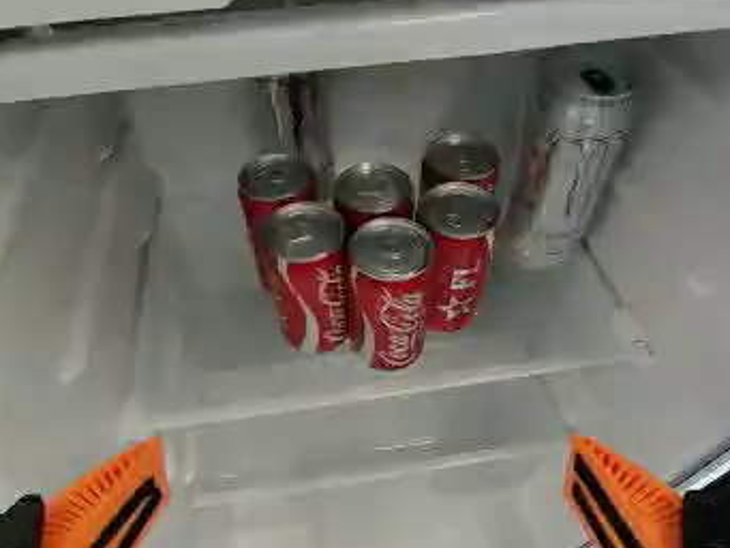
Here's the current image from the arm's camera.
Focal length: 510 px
the silver can located at (574, 174)/the surface at (604, 219) farther from lens = surface at (604, 219)
the surface at (553, 489) depth value (millimeters) = 578
the surface at (639, 71) camera range (millimeters) = 368
depth reading for the surface at (726, 379) (millimeters) = 316
camera-to-surface at (654, 529) distance (millimeters) = 122
